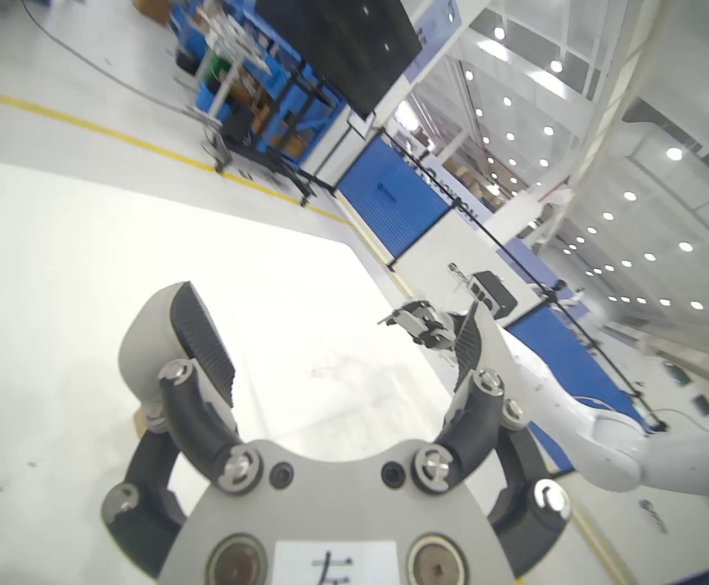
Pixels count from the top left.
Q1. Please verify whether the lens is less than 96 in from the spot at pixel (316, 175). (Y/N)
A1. N.

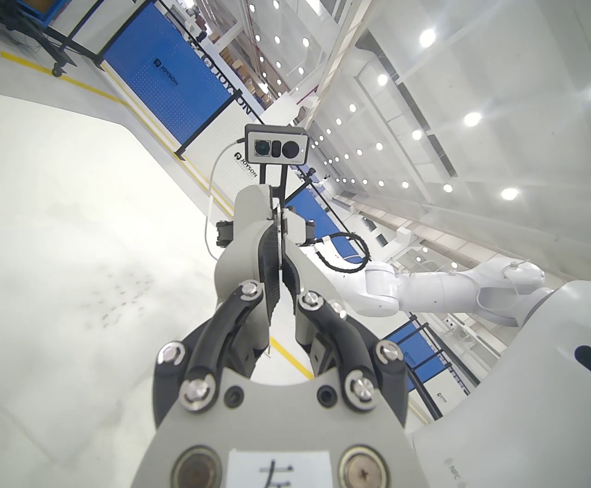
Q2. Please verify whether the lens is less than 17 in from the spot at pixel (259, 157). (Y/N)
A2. Y.

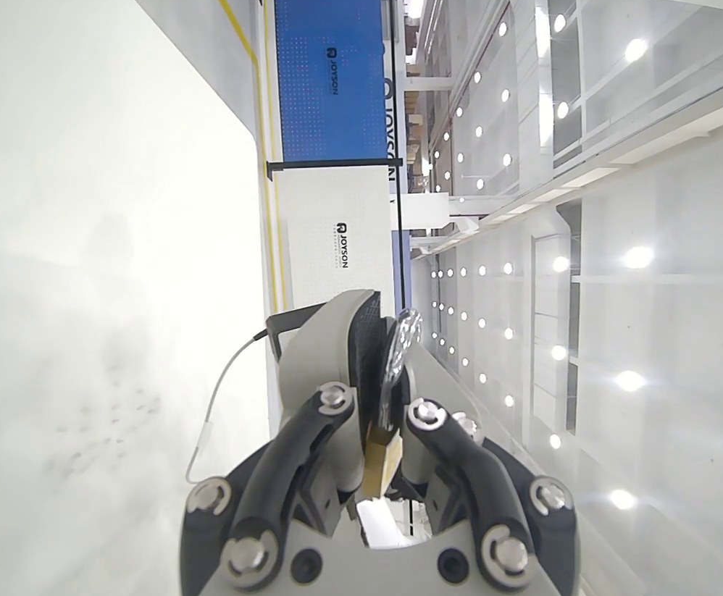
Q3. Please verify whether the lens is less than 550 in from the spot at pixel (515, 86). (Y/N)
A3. Y.

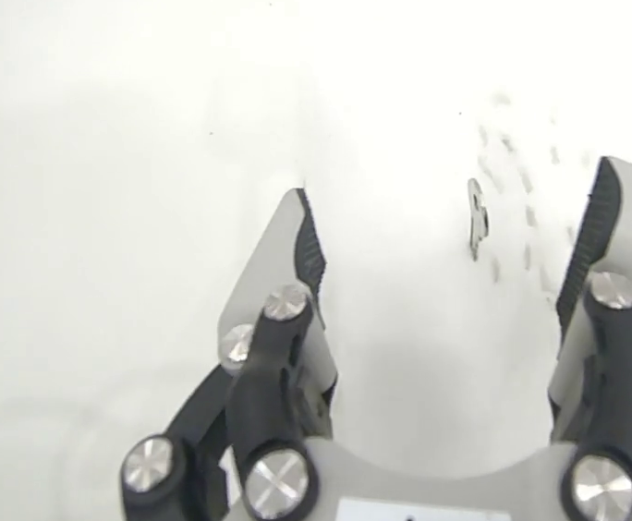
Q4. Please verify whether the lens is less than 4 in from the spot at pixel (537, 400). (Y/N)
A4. N.

